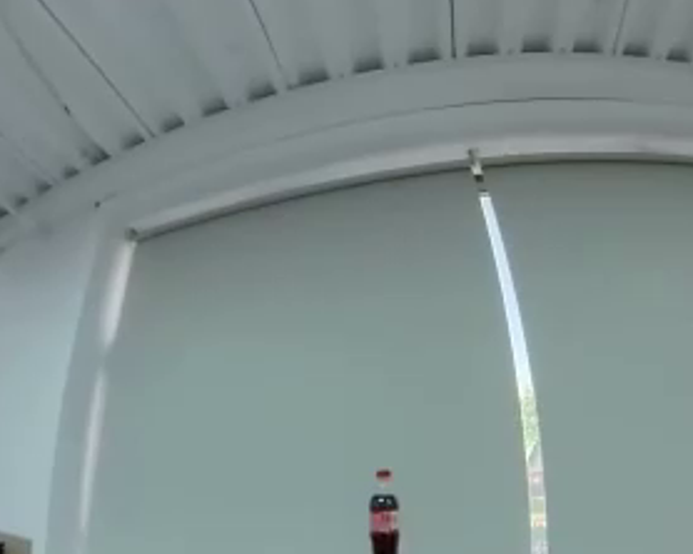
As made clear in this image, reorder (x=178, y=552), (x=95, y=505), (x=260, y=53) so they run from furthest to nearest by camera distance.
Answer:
1. (x=260, y=53)
2. (x=95, y=505)
3. (x=178, y=552)

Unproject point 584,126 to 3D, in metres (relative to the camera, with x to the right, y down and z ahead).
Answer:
(0.952, -0.654, 1.460)

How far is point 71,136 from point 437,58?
5.695ft

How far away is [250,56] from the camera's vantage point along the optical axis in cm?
153.6

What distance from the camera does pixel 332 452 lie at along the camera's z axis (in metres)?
1.09

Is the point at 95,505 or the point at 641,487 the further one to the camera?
the point at 95,505

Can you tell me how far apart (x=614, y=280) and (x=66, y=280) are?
2.30 metres

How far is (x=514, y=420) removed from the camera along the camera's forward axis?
3.422ft

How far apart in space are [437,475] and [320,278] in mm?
820

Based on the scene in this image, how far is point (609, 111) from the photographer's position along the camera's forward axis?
56.83 inches

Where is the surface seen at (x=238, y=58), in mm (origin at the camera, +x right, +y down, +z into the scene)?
(-423, -931, 1535)

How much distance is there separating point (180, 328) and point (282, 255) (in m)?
0.52

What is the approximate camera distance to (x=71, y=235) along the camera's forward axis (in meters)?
1.75

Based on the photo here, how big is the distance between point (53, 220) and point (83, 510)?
5.227 feet

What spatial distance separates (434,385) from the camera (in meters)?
1.15

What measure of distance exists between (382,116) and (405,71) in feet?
0.85

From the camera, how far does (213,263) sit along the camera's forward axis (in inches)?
63.79

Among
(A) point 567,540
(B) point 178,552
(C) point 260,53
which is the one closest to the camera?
(A) point 567,540

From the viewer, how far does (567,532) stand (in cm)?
83.7

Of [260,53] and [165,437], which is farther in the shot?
[260,53]

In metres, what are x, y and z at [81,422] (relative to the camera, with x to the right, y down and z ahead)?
(-1.103, 0.543, 1.250)

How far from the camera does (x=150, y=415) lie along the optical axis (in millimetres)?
1293

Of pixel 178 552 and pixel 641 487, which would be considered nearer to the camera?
pixel 641 487
